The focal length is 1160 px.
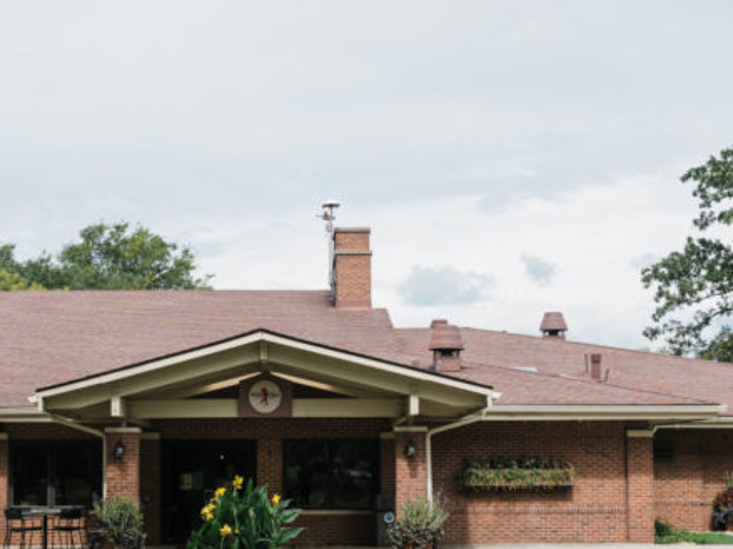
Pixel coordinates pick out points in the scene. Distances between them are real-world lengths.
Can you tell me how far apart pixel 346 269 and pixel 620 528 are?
32.9 feet

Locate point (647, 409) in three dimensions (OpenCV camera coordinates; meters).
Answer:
(5.21, 2.56, 22.31)

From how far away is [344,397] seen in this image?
66.3 feet

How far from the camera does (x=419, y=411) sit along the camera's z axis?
19.6 metres

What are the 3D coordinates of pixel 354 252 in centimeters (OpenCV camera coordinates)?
(-33, -54, 2987)

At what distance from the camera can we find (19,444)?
22560mm

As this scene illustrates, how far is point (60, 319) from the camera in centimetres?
2849

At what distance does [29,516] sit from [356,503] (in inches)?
255

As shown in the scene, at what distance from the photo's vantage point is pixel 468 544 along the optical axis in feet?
74.0

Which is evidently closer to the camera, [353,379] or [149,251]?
[353,379]

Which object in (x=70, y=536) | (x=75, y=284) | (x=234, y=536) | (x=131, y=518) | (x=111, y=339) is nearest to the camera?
(x=234, y=536)

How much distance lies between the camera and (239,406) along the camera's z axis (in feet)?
64.7

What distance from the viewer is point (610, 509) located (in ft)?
75.9

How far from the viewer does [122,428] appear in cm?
1914

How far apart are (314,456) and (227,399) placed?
10.1ft

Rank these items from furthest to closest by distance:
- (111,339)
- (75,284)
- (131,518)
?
1. (75,284)
2. (111,339)
3. (131,518)

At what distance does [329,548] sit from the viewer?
71.0 ft

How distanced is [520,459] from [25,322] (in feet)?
42.1

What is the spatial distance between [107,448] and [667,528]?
11590 mm

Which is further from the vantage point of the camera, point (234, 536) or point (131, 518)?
point (131, 518)

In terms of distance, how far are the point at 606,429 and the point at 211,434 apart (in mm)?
7755

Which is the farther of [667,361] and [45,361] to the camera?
[667,361]

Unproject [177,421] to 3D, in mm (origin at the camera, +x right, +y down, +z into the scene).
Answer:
(-3633, 2829, 21962)
